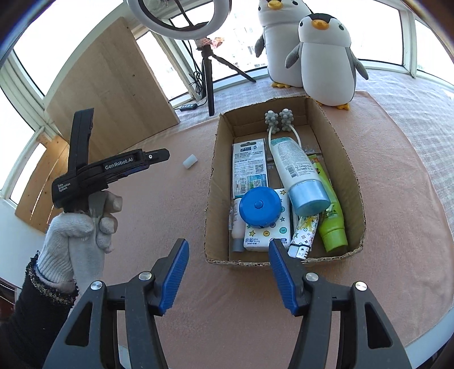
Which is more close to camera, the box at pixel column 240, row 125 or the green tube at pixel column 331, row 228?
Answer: the green tube
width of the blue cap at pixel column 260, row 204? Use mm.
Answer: approx. 49 millimeters
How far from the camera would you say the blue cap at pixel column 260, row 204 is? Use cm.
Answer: approx. 20 centimeters
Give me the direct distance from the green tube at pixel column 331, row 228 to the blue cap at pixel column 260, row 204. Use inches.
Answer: approx. 3 inches
